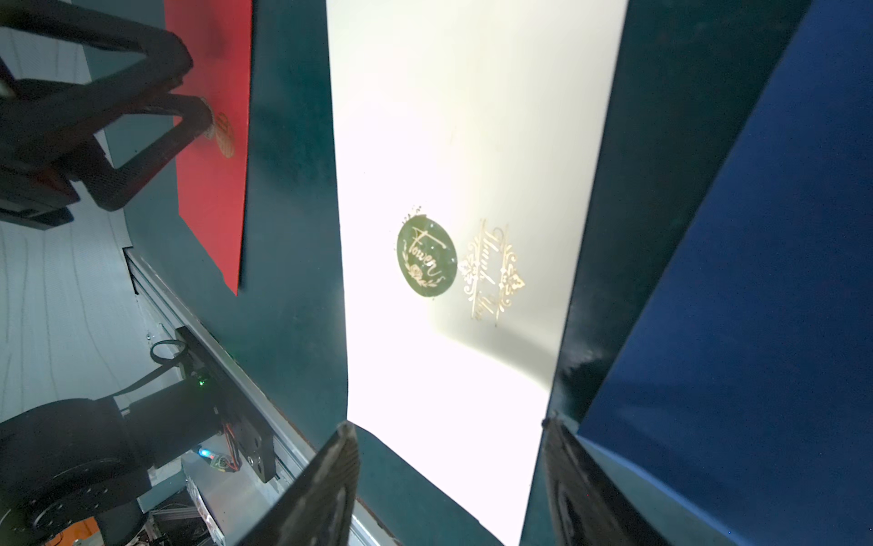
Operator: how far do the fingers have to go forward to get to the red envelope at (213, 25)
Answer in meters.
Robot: Roughly 0.152 meters
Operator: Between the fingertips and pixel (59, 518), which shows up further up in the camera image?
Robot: The fingertips
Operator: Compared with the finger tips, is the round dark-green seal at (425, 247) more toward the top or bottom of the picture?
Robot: Top
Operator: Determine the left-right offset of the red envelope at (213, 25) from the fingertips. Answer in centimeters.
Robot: Left by 13.5 centimeters
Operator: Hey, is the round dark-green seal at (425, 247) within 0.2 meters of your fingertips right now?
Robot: Yes
